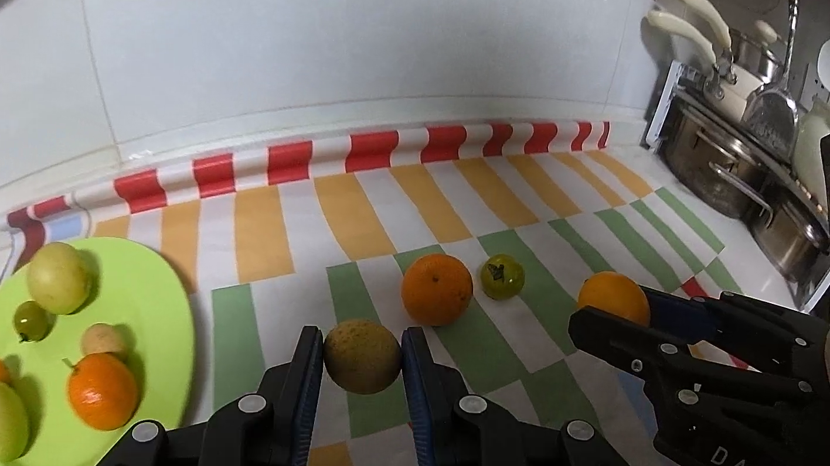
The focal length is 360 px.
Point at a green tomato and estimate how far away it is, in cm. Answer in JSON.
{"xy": [502, 276], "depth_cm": 21.2}
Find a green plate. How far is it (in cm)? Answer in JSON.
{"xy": [154, 292], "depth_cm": 19.8}
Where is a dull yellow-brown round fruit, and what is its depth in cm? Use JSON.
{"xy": [362, 356], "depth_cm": 10.8}
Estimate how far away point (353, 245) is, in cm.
25.9
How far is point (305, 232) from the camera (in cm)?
26.6
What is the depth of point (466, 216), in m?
0.288
